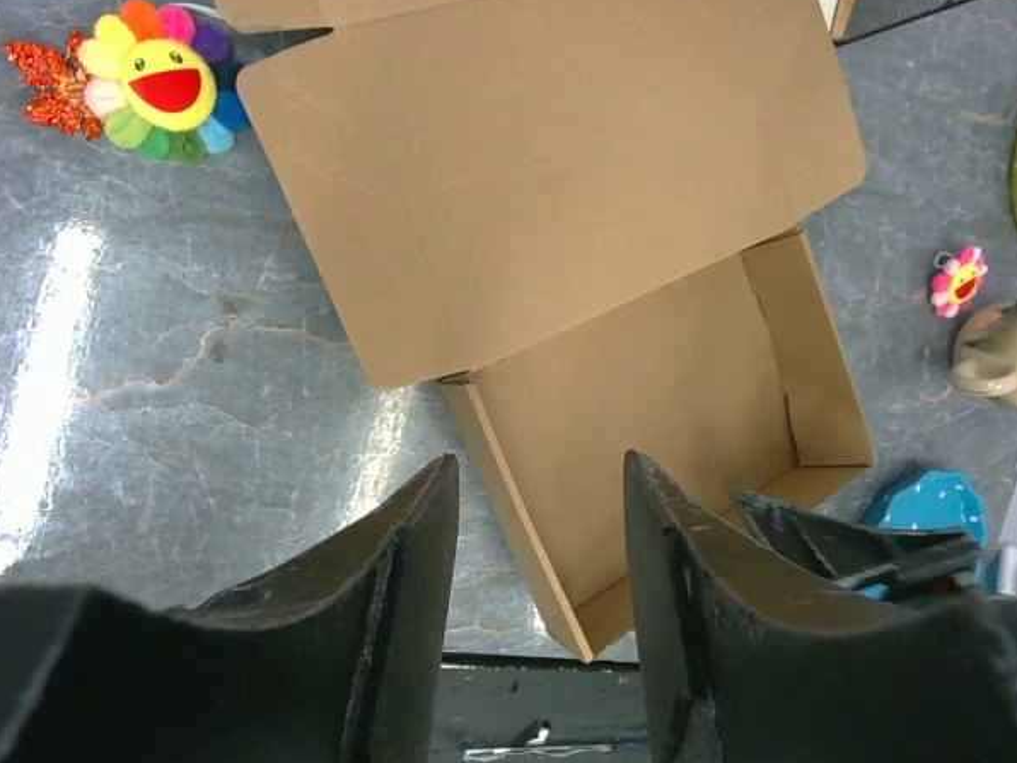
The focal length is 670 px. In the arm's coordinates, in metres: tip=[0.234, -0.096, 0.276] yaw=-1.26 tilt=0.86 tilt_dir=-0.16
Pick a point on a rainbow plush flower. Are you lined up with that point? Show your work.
Rainbow plush flower: pixel (152, 60)
Spot straight below the gripper: (327, 366)
Offset right in the image ≈ -0.077 m
Offset up in the image ≈ 0.147 m
Image right, in the arm's axes = (cos(yaw), sin(yaw)) = (cos(-1.26), sin(-1.26)) = (0.306, -0.952)
Image up, in the arm's axes = (-sin(yaw), cos(yaw)) = (0.952, 0.306)
Move = offset right × image right + offset up × image up = -0.077 × (0.306, -0.952) + 0.147 × (0.952, 0.306) = (0.116, 0.118) m
Target = tip + move = (0.234, -0.096) + (0.116, 0.118) = (0.350, 0.022) m
Distance to move = √(0.116² + 0.118²) = 0.165 m
Lined up (within 0.02 m)? 0.165 ≥ 0.02, so no
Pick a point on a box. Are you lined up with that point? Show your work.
Box: pixel (546, 176)
Spot straight below the gripper: (327, 366)
Offset right in the image ≈ 0.099 m
Offset up in the image ≈ 0.100 m
Image right, in the arm's axes = (cos(yaw), sin(yaw)) = (cos(-1.26), sin(-1.26)) = (0.306, -0.952)
Image up, in the arm's axes = (-sin(yaw), cos(yaw)) = (0.952, 0.306)
Move = offset right × image right + offset up × image up = 0.099 × (0.306, -0.952) + 0.100 × (0.952, 0.306) = (0.125, -0.064) m
Target = tip + move = (0.234, -0.096) + (0.125, -0.064) = (0.359, -0.160) m
Distance to move = √(0.125² + (-0.064)²) = 0.140 m
Lined up (within 0.02 m)? 0.140 ≥ 0.02, so no
